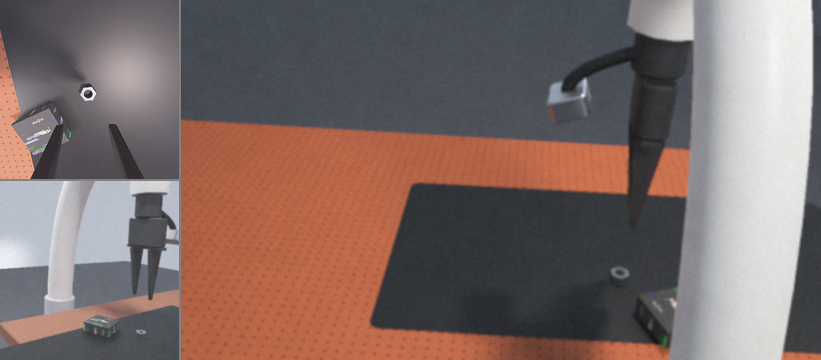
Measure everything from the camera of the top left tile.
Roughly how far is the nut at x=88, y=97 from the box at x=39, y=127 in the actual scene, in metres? 0.080 meters
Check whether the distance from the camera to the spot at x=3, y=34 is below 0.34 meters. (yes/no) yes
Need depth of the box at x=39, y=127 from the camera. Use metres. 0.206 meters
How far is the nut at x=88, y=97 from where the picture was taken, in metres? 0.210 meters
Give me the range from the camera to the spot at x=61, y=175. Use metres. 0.263 meters
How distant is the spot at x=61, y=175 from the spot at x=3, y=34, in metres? 0.244 meters
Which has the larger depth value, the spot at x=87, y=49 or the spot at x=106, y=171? the spot at x=106, y=171
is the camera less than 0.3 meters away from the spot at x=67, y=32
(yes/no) yes
